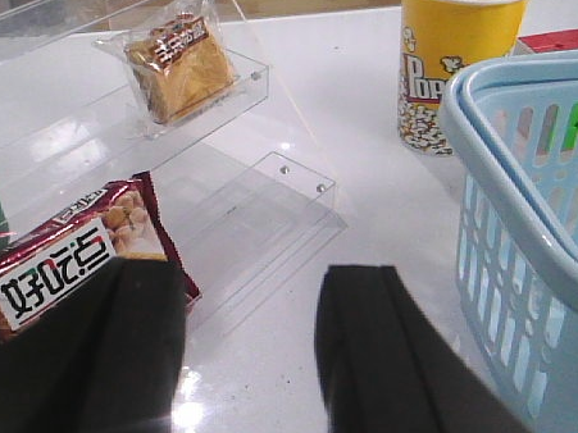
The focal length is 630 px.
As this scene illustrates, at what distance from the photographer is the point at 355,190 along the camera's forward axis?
0.624 metres

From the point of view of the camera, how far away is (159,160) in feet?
1.613

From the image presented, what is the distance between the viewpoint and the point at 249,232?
578 mm

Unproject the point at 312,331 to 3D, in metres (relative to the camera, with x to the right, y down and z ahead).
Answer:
(0.017, 0.088, 0.499)

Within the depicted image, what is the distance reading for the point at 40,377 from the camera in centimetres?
7.6

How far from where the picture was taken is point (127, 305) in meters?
0.101

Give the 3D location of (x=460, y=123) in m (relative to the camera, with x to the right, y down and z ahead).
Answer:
(0.103, -0.056, 0.382)

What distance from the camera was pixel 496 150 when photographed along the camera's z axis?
361 mm

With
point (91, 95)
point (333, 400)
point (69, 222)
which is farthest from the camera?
point (91, 95)

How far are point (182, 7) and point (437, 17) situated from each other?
225mm

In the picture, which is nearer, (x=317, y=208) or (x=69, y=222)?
(x=69, y=222)

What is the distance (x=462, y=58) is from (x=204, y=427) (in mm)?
382

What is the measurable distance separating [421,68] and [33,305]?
406 mm

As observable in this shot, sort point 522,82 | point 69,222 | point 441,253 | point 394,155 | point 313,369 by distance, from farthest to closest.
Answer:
point 394,155 → point 441,253 → point 313,369 → point 522,82 → point 69,222

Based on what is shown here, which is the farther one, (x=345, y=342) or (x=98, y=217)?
(x=98, y=217)

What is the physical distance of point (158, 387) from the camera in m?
0.082

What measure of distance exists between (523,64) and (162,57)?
0.862ft

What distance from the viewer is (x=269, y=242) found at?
1.866ft

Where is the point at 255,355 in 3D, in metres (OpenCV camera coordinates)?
(-0.025, 0.104, 0.482)

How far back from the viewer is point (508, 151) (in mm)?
359

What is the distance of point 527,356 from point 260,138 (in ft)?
1.224

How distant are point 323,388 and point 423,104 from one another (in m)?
0.547

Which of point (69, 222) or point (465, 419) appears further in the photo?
point (69, 222)
